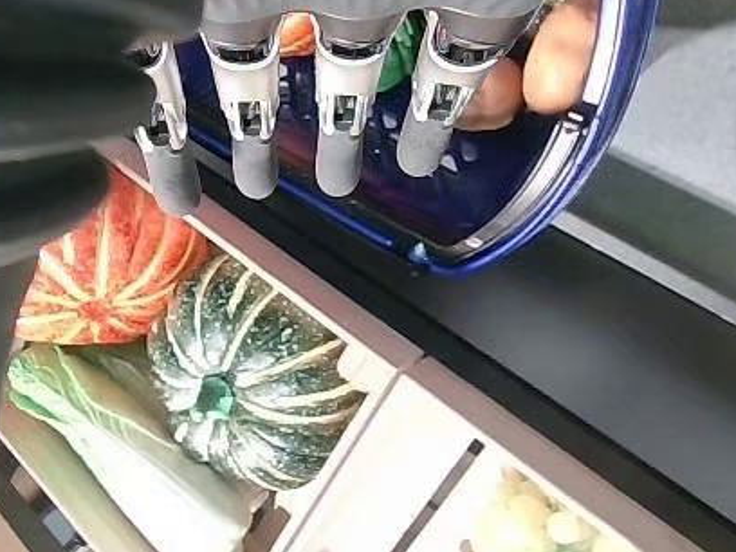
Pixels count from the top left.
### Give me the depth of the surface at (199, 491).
0.529 m

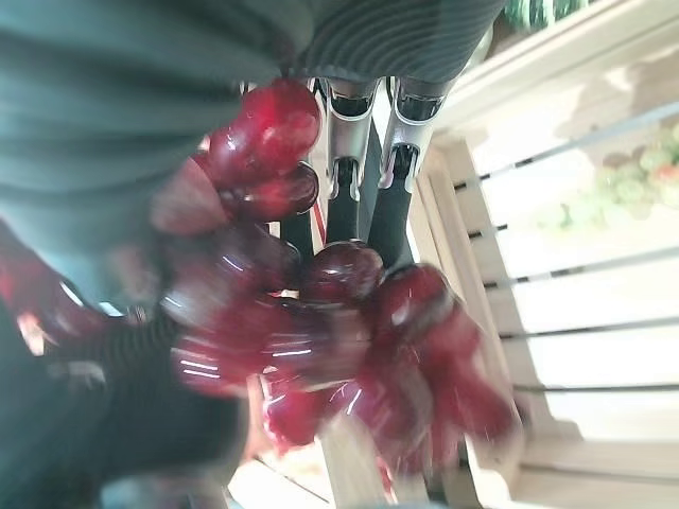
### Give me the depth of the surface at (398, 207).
0.123 m

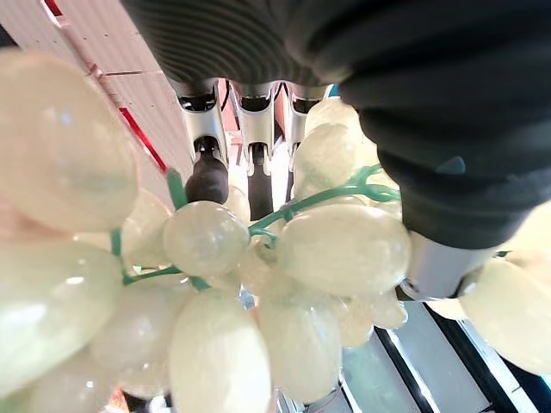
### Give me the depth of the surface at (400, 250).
0.074 m

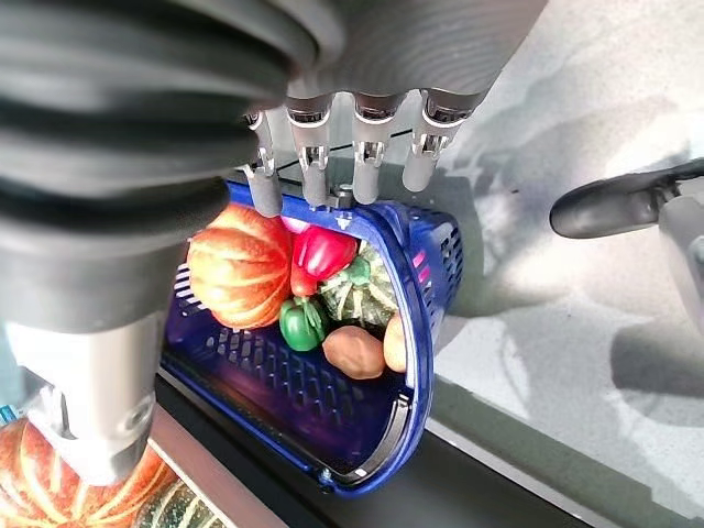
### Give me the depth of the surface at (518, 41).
0.084 m

